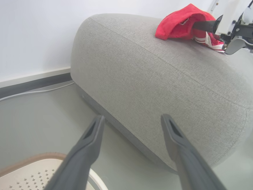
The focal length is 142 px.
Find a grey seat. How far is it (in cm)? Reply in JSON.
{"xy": [167, 79], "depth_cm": 30.8}
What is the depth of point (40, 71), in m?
0.57
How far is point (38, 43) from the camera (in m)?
0.50
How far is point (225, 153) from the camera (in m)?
0.30
